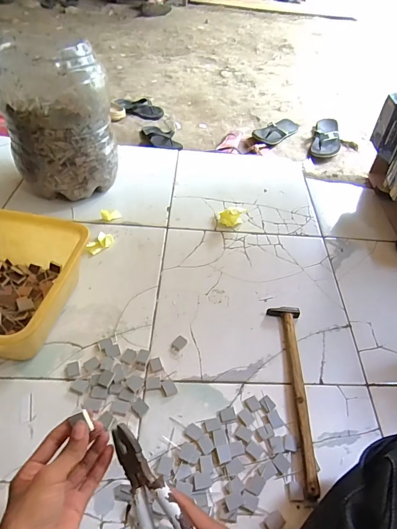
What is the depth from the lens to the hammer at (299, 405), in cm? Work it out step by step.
Edge pixels: (281, 306), (305, 498)
Physical span across the line of sight ≈ 33.8 cm
Apparent span = sqrt((305 - 281)^2 + (498 - 306)^2) = 193 px
Focal length ≈ 360 px
Depth = focal length * physical span / apparent span = 360 * 33.8 / 193 = 63.0 cm
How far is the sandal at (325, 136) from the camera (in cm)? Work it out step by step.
Edge pixels: (325, 118), (325, 159)
Physical span across the line of sight ≈ 16.5 cm
Apparent span = 159 - 118 = 41 px
Depth = focal length * physical span / apparent span = 360 * 16.5 / 41 = 144.9 cm
